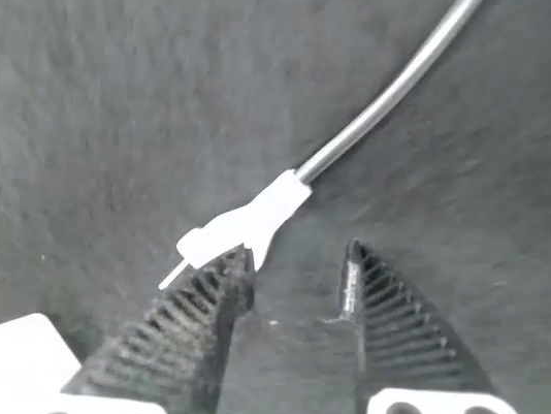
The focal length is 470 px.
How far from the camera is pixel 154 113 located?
0.440 feet

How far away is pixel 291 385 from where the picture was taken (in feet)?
0.546

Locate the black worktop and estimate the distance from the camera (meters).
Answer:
(85,78), 0.133 meters

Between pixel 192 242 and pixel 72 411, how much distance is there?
0.076 meters

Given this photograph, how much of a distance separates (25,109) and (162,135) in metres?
0.041

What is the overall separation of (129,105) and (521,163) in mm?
110

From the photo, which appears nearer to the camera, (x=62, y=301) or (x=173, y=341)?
(x=173, y=341)

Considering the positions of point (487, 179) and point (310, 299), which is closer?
point (487, 179)

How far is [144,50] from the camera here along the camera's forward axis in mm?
128

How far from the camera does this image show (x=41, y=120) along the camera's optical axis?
13.9 cm

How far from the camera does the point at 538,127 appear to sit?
4.83 inches

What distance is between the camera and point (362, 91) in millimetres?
125

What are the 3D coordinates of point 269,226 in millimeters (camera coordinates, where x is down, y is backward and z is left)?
(6, -142, 2)

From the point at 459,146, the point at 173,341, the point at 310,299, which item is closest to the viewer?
the point at 173,341

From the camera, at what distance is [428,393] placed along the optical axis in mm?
78

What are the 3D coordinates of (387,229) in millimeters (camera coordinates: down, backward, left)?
(7, -139, -33)

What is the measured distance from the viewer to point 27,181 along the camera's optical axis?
0.148 meters
